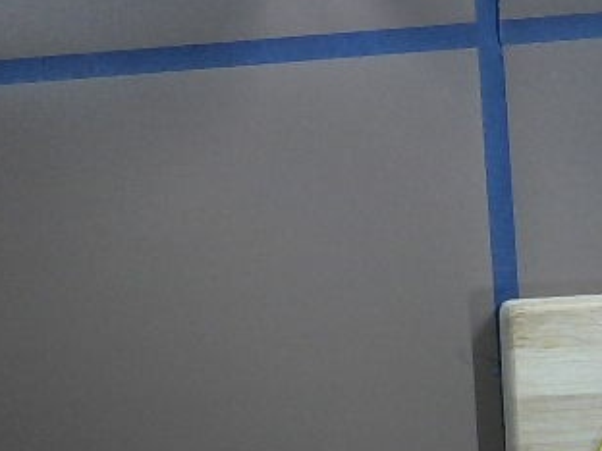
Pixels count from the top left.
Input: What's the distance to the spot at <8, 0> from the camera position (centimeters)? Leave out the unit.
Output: 35.8
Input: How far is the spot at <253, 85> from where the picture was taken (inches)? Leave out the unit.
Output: 14.0
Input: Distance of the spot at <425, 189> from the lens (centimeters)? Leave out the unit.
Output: 35.2
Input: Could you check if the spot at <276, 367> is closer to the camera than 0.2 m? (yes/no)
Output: no
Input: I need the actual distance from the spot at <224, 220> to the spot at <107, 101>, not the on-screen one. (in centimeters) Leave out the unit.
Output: 6.6
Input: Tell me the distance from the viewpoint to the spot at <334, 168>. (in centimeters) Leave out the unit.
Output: 35.3
